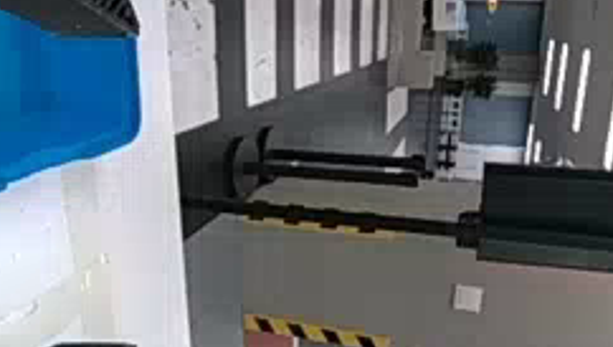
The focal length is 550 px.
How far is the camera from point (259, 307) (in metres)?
2.917

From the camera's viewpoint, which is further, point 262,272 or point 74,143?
point 262,272

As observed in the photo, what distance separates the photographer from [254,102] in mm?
2909

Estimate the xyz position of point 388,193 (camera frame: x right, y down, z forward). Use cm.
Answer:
(44.3, 11.0, 291.0)

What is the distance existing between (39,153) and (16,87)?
93 millimetres

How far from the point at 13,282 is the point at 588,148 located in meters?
7.591

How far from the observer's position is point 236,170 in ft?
8.885

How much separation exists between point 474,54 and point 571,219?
11.814 metres

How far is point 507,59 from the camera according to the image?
12.488 meters

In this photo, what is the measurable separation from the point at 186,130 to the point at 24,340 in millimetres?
1794

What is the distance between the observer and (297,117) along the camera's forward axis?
3.598 metres

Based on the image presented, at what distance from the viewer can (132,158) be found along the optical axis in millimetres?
642

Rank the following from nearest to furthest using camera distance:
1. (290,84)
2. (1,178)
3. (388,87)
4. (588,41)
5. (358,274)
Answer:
(1,178) < (358,274) < (290,84) < (388,87) < (588,41)

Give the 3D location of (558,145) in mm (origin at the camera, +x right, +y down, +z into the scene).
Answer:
(4272, -471, 9068)

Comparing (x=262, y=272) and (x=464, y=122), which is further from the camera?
(x=464, y=122)

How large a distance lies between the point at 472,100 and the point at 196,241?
11.588m

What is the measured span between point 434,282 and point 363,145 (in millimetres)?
3207

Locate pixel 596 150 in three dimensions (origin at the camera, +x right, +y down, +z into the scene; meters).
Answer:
(3.588, -0.282, 6.585)

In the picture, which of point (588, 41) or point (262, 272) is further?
point (588, 41)

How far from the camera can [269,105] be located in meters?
3.122

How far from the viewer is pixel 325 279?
275.9cm

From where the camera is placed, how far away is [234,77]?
2.639m

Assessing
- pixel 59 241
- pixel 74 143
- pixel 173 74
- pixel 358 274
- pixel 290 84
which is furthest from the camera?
pixel 290 84
